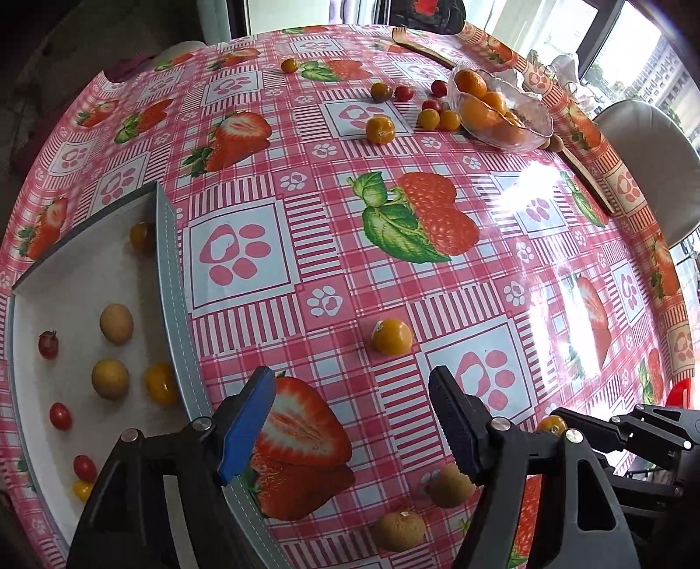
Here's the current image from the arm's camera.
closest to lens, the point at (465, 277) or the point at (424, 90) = the point at (465, 277)
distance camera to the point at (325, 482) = 12.0 cm
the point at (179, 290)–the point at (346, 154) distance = 15.5 cm
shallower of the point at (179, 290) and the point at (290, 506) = the point at (290, 506)
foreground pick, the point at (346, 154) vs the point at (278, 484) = the point at (278, 484)
